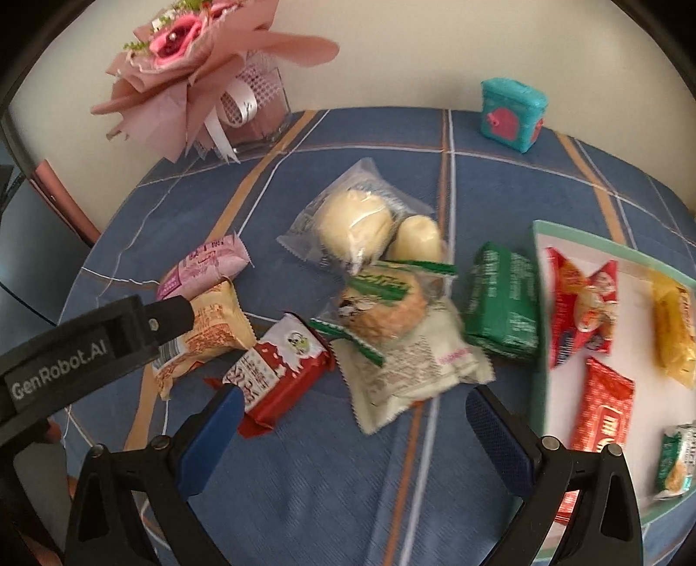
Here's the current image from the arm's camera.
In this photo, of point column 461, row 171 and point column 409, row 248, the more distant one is point column 461, row 171.
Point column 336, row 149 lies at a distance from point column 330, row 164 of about 1.4 inches.
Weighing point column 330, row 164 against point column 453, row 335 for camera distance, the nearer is point column 453, row 335.
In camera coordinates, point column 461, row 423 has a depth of 5.5 inches.
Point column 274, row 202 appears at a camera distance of 10.2 inches.
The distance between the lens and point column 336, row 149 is 11.3 inches.
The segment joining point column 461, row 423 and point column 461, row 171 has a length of 9.3 inches.
